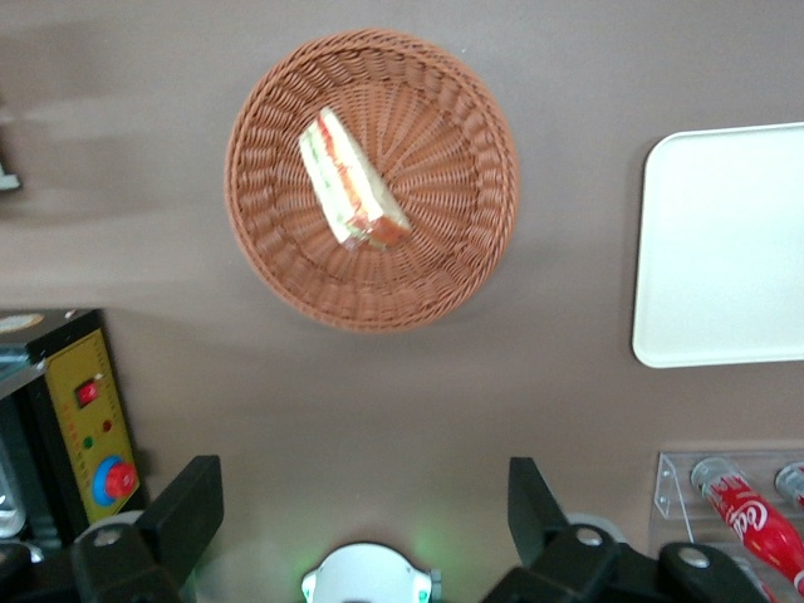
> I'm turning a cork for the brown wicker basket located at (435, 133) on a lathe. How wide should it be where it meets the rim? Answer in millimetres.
277
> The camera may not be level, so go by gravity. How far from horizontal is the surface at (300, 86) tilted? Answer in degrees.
60
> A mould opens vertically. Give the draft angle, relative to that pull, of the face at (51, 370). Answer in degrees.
0
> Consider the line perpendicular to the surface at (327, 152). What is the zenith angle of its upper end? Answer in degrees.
47
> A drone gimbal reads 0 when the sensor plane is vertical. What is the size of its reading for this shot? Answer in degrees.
72
